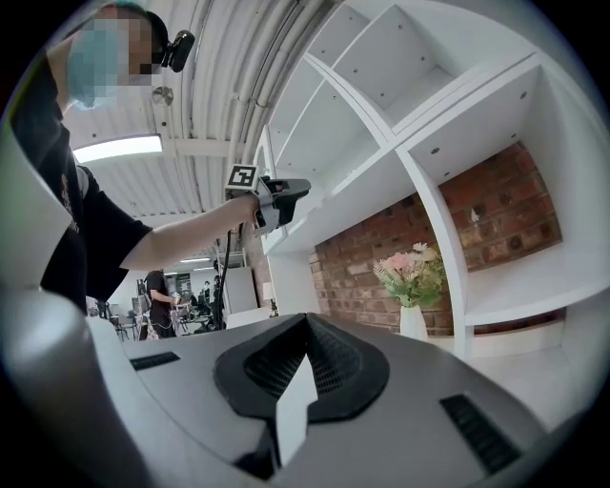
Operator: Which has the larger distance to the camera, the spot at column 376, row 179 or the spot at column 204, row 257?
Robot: the spot at column 204, row 257
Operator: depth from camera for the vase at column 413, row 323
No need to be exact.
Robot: 286mm
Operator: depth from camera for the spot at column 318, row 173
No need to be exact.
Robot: 684mm
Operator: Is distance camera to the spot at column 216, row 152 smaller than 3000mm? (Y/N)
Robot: Y
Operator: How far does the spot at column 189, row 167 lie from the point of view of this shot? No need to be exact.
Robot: 1680mm
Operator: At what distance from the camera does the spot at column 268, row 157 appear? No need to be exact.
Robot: 594mm
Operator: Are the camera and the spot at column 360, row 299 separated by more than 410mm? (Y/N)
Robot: Y
